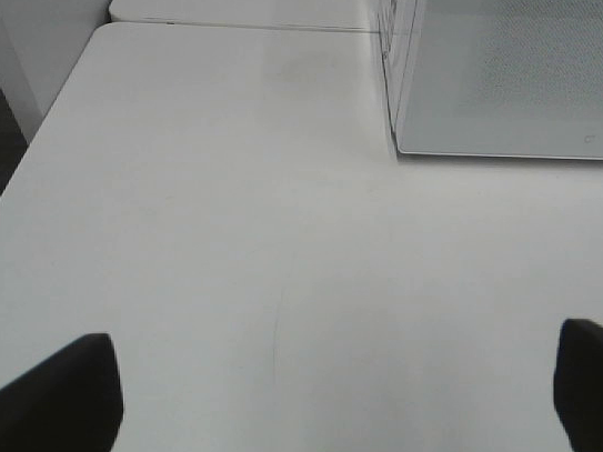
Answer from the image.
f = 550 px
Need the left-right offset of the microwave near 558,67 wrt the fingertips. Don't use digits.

Right nineteen centimetres.

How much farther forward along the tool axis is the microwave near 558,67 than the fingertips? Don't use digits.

Thirty-six centimetres.

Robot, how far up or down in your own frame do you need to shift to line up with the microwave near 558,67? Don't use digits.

Up three centimetres.

